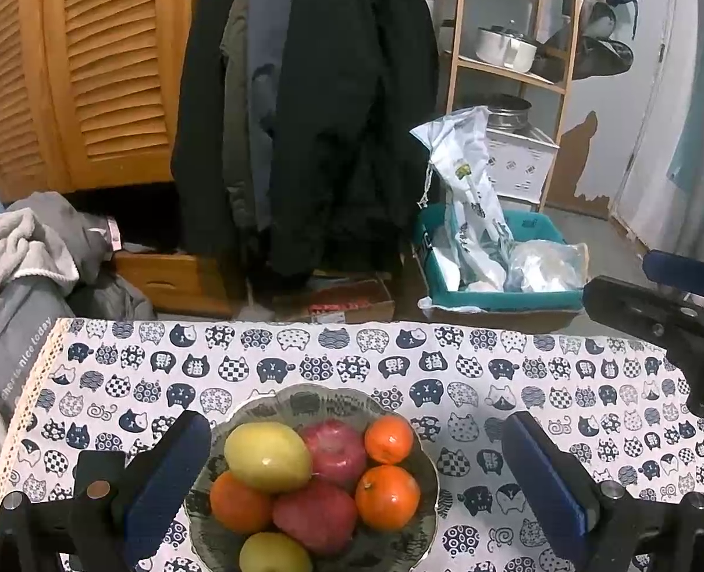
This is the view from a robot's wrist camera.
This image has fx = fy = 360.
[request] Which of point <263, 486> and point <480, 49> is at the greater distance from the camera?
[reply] point <480, 49>
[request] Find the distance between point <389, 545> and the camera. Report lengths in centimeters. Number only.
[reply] 28.1
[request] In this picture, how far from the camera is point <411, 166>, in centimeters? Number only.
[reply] 60.3
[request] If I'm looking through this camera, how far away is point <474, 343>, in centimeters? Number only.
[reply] 46.2
